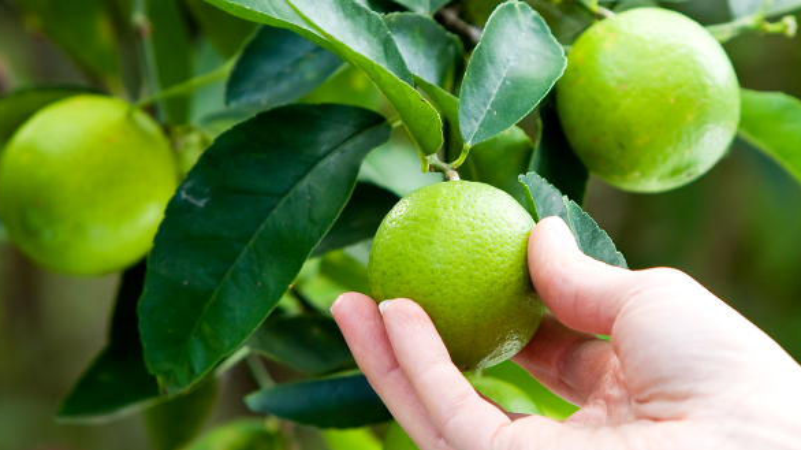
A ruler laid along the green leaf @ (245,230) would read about 108 millimeters.
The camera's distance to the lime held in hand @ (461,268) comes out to 308 millimeters.
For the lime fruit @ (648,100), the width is 63 millimeters.
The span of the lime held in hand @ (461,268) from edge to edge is 59 millimeters.
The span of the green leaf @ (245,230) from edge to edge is 49 millimeters.
